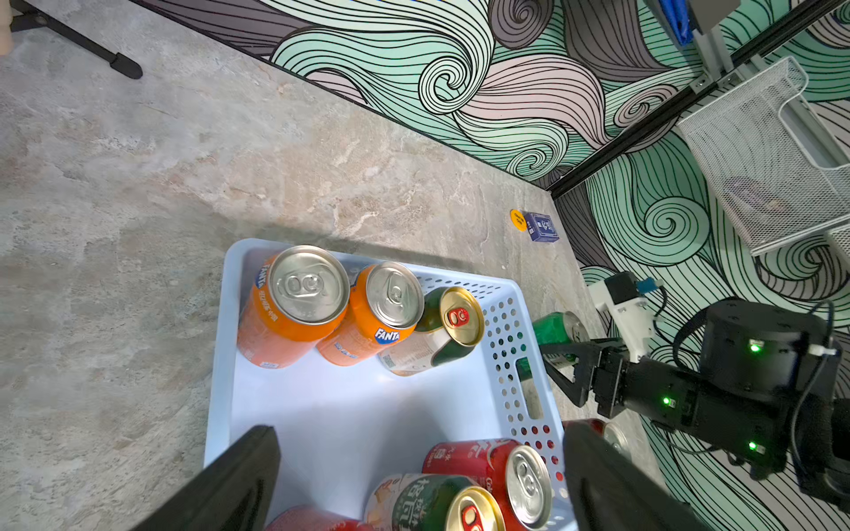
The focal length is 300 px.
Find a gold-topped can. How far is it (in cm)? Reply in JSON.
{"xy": [446, 334], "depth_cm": 25.8}
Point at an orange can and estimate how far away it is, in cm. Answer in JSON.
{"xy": [388, 301], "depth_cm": 23.4}
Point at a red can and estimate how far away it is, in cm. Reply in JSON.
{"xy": [503, 463], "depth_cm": 23.9}
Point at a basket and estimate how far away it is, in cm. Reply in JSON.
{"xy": [358, 421], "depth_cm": 29.4}
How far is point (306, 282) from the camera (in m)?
0.201
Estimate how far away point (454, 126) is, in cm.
62.2
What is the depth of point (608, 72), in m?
0.583
